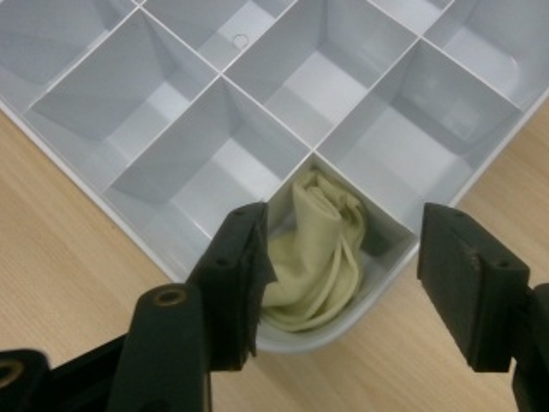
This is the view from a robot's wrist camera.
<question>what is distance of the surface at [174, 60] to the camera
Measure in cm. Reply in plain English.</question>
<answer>The surface at [174, 60] has a depth from the camera of 24.3 cm.</answer>
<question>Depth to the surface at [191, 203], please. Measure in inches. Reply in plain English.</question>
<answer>Measured from the camera, the surface at [191, 203] is 9.2 in away.</answer>
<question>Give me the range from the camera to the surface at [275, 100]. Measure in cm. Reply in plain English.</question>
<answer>Relative to the camera, the surface at [275, 100] sits at a depth of 23.8 cm.</answer>
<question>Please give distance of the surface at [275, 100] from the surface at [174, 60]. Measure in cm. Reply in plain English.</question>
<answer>The vector from the surface at [275, 100] to the surface at [174, 60] has a length of 6.9 cm.</answer>
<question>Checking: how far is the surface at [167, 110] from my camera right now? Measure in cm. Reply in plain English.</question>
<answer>Along the camera's viewing axis, the surface at [167, 110] is 25.0 cm out.</answer>
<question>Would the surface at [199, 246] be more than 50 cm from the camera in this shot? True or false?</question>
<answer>False</answer>
